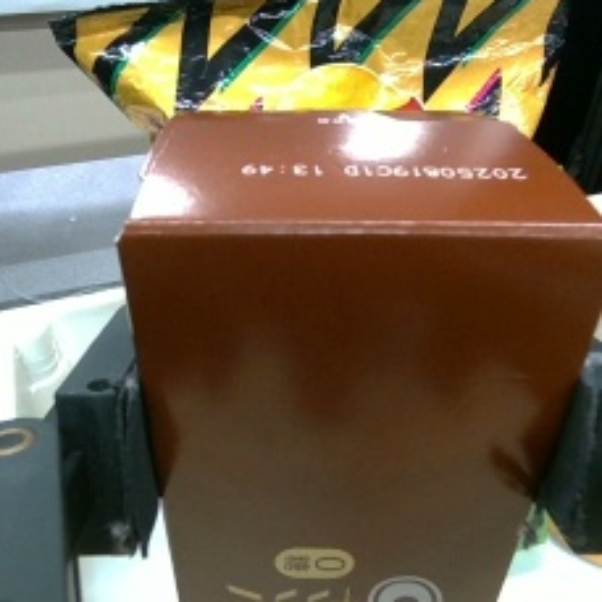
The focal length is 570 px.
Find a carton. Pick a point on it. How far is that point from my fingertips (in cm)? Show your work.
Where the fingertips would meet: at (334, 330), depth ≈ 11.4 cm
Carton: at (361, 371), depth ≈ 7.0 cm
Ahead = object depth − fingertip depth = 7.0 − 11.4 = -4.4 cm
Right of the fingertips ≈ 0.0 cm
Down from the fingertips ≈ 0.2 cm
Total distance = √(ahead² + right² + down²) = √((-4.4)² + 0.0² + 0.2²) = 4.4 cm
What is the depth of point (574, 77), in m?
1.262
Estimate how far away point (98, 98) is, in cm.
138.7
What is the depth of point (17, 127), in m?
1.360
